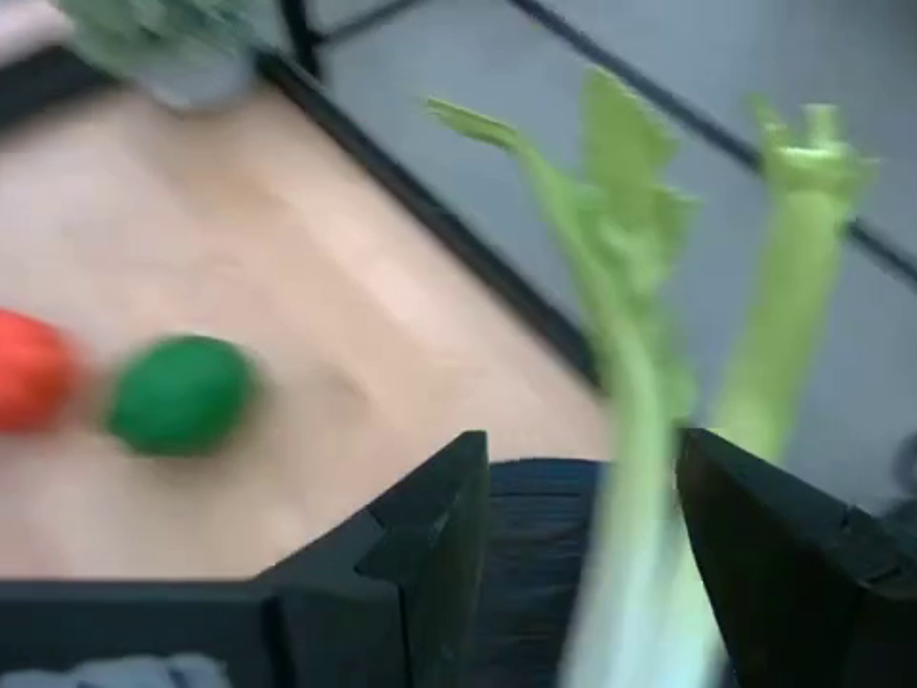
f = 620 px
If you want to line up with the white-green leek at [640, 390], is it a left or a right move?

Right

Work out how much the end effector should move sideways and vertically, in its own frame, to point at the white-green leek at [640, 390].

2.9 cm right / 3.1 cm down

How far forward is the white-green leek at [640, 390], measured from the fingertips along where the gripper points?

About 9.4 cm

